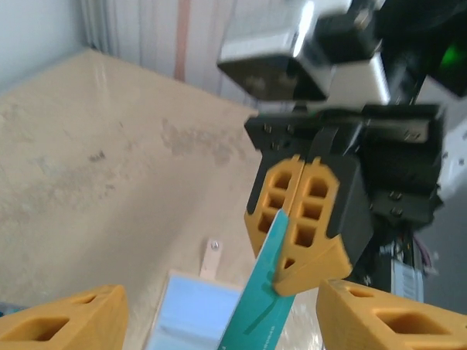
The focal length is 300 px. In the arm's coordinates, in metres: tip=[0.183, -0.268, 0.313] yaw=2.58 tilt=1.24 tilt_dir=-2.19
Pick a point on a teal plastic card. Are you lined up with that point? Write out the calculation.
Teal plastic card: pixel (251, 335)
Spot straight below the gripper: below the image
Offset right in the image ≈ 0.023 m
Offset up in the image ≈ 0.005 m
Image right, in the arm's axes = (cos(yaw), sin(yaw)) = (cos(2.58), sin(2.58)) = (-0.846, 0.533)
Image up, in the arm's axes = (-sin(yaw), cos(yaw)) = (-0.533, -0.846)
Move = offset right × image right + offset up × image up = 0.023 × (-0.846, 0.533) + 0.005 × (-0.533, -0.846) = (-0.022, 0.008) m
Target = tip + move = (0.183, -0.268) + (-0.022, 0.008) = (0.161, -0.260) m
Distance to move = √((-0.022)² + 0.008²) = 0.023 m
Lined up (within 0.02 m)? 0.023 ≥ 0.02, so no
